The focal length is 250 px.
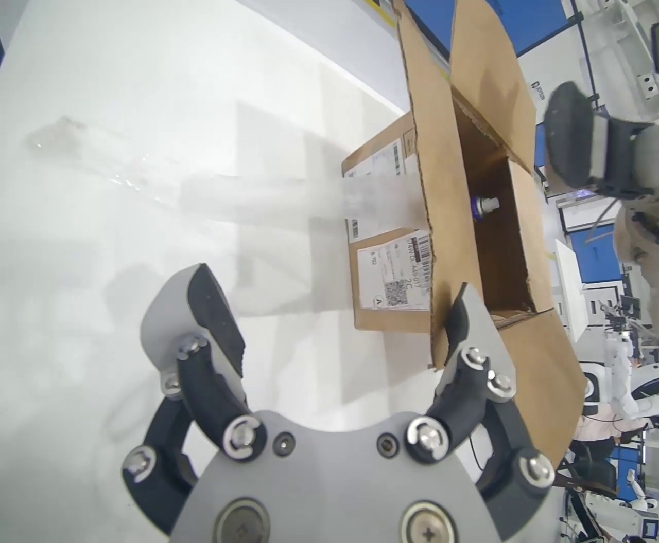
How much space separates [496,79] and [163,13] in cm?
36.3

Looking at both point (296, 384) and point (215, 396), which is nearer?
point (215, 396)

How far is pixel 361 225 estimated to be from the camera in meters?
0.323

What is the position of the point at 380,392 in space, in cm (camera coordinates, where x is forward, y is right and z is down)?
(33.7, 6.1, 16.8)

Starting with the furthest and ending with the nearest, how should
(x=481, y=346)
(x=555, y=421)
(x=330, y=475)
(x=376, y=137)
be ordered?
(x=376, y=137) → (x=555, y=421) → (x=481, y=346) → (x=330, y=475)

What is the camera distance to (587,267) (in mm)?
4839

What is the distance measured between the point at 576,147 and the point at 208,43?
1.133ft

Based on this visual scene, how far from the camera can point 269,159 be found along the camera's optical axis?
279 millimetres

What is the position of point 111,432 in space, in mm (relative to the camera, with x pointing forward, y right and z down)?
(161, -159, 114)

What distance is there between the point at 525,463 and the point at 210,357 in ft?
0.303

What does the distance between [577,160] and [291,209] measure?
0.248 meters

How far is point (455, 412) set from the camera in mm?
66

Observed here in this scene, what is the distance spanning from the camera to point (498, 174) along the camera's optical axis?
370 millimetres

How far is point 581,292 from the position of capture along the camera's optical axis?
5.530 feet

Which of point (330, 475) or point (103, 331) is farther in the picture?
point (103, 331)

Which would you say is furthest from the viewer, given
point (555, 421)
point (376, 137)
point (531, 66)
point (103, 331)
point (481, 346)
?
point (531, 66)

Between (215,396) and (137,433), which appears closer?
(215,396)

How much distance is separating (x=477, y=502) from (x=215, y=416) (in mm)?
64

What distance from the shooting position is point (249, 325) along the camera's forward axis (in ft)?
0.785

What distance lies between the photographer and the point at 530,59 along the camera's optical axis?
2.092 meters

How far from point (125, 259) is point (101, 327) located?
5.2cm

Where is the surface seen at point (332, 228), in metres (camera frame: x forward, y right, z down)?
(0.327, -0.005, -0.057)

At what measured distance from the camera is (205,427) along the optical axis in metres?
0.063
